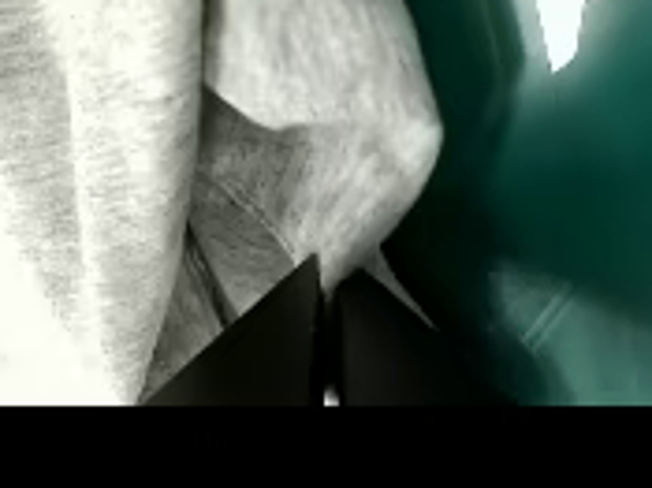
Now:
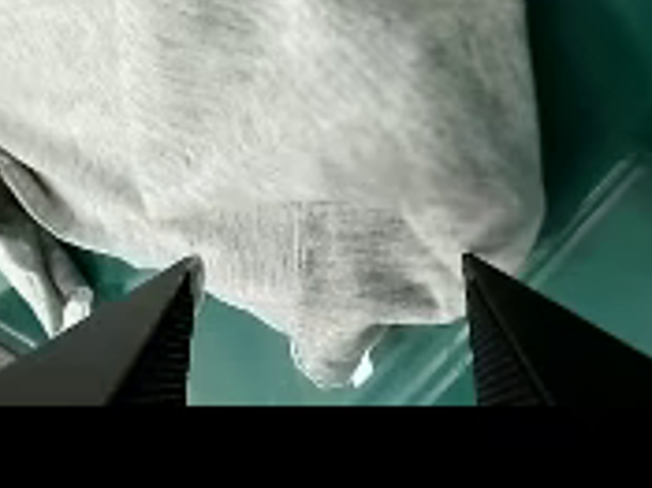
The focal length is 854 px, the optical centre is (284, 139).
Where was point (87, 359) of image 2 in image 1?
on the gripper
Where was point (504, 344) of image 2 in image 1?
on the gripper
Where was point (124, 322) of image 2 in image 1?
on the gripper
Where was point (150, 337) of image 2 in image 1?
on the gripper
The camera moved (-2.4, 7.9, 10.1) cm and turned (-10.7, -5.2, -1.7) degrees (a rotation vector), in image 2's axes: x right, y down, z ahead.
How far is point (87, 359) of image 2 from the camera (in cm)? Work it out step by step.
Same point in image 1: it moves with the camera, so can't triangulate
Depth ≈ 14.2 cm
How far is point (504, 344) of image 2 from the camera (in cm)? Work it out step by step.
Same point in image 1: it moves with the camera, so can't triangulate
Depth ≈ 16.0 cm
